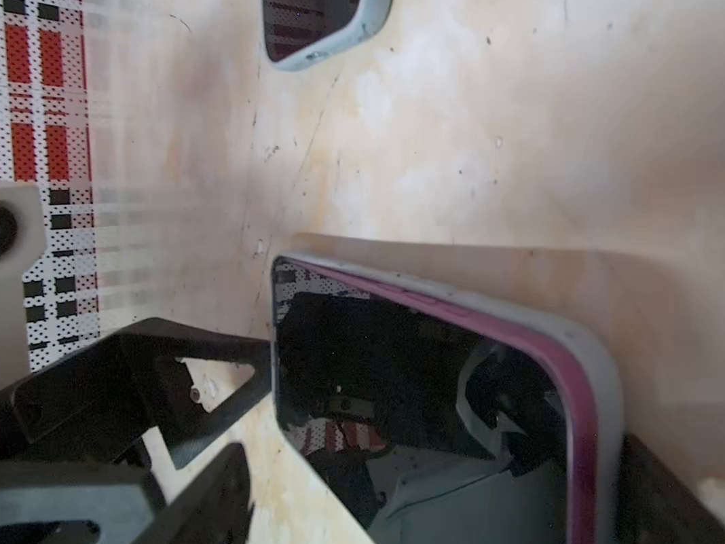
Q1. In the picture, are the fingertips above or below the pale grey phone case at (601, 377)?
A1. below

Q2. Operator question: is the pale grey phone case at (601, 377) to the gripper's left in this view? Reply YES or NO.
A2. NO

